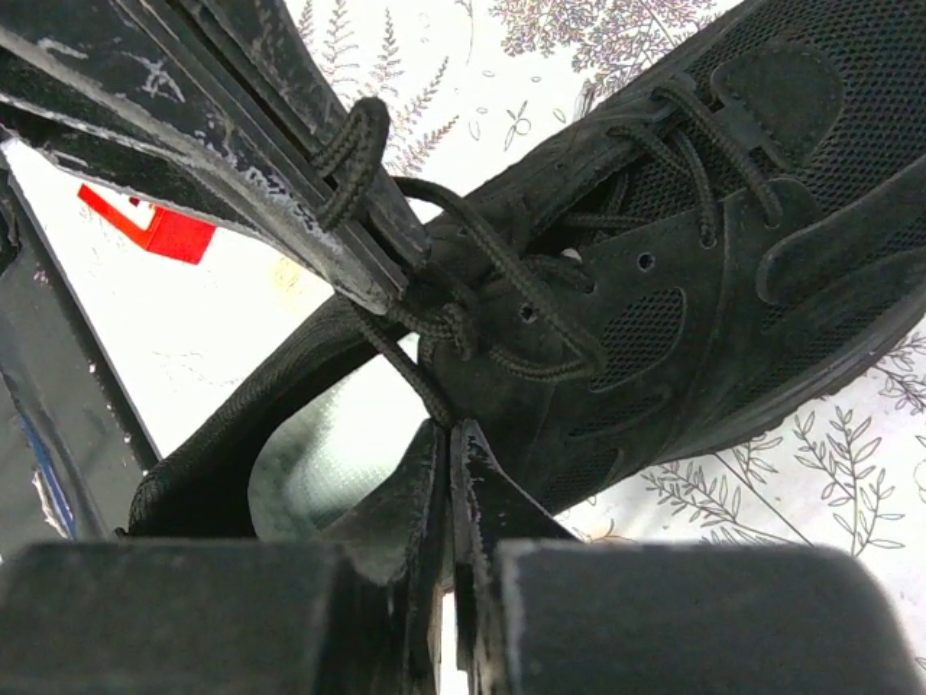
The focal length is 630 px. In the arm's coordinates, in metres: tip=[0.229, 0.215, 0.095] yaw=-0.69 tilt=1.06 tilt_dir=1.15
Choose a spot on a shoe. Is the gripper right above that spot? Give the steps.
Shoe: pixel (692, 267)
Going straight down, the gripper lands at: (557, 432)
Offset right in the image ≈ 0.055 m
Offset up in the image ≈ 0.037 m
Image right, in the arm's axes = (cos(yaw), sin(yaw)) = (cos(-0.69), sin(-0.69)) = (0.771, -0.637)
Image up, in the arm's axes = (-sin(yaw), cos(yaw)) = (0.637, 0.771)
Move = offset right · image right + offset up · image up = 0.055 · (0.771, -0.637) + 0.037 · (0.637, 0.771) = (0.066, -0.007) m
New position = tip + move = (0.229, 0.215) + (0.066, -0.007) = (0.295, 0.208) m
Distance to move = √(0.066² + (-0.007)²) = 0.066 m
Lined up (within 0.02 m)? 0.066 ≥ 0.02, so no
